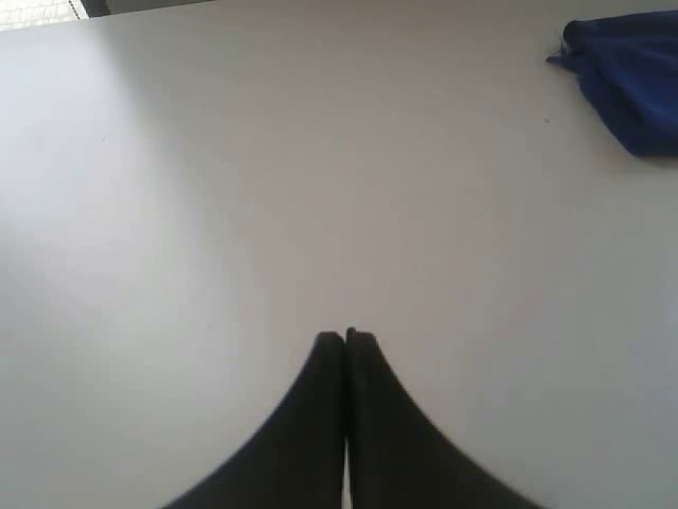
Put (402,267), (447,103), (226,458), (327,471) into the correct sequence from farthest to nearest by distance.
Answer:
(447,103) → (402,267) → (226,458) → (327,471)

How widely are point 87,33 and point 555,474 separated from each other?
27.19 inches

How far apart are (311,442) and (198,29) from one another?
633mm

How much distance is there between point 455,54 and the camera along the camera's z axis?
1.613 feet

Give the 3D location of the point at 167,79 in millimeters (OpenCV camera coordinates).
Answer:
(-171, -153, 530)

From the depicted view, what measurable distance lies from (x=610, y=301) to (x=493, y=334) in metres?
0.06

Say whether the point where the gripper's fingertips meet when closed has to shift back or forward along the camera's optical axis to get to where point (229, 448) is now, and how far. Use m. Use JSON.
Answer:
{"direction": "forward", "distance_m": 0.112}

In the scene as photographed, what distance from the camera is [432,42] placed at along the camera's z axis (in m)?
0.52

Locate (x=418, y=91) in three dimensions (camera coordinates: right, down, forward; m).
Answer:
(0.070, -0.120, 0.449)

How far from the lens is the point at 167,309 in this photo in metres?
0.30

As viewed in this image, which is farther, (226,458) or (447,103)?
(447,103)

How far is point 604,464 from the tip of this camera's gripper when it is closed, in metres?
0.15

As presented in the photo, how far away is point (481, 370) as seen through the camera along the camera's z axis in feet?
0.80

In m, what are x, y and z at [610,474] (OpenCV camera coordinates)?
(0.106, 0.095, 0.205)

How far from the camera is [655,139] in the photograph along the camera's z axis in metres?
0.34

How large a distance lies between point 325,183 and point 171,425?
0.619 feet

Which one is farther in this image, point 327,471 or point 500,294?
point 500,294

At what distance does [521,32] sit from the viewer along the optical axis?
1.666 ft

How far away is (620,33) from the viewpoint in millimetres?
448

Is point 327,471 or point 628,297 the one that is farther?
point 628,297

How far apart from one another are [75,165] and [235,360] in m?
0.25

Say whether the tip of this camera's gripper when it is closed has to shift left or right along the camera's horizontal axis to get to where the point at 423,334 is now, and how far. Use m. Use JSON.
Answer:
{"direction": "right", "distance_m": 0.042}

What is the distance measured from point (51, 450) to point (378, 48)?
0.43 meters

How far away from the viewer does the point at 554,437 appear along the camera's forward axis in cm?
21.8

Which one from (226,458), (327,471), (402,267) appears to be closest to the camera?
(327,471)

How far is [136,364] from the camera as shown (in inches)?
10.68

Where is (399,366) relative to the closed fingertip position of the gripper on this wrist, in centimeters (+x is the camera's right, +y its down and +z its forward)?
(2.9, 3.3, 13.2)
